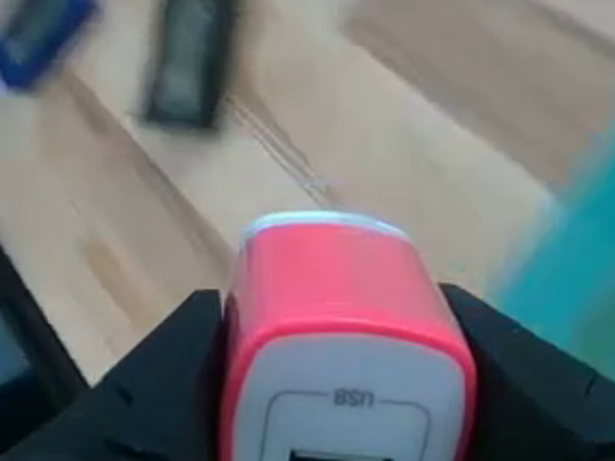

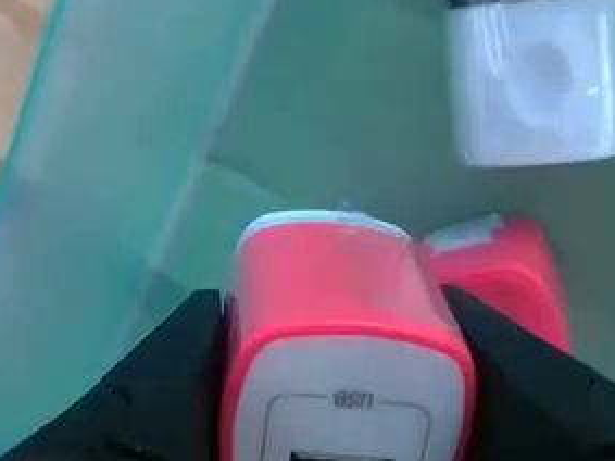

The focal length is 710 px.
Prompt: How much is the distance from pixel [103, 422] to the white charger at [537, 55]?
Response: 0.088 m

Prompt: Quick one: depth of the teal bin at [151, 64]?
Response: 0.174 m

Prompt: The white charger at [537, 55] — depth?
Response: 0.115 m

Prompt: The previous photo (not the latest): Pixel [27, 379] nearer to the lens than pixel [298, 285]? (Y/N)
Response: N

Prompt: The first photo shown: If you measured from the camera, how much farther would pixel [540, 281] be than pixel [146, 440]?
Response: 0.145 m

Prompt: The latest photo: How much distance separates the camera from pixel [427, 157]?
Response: 0.158 m

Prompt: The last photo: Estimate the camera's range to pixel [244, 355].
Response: 0.079 m

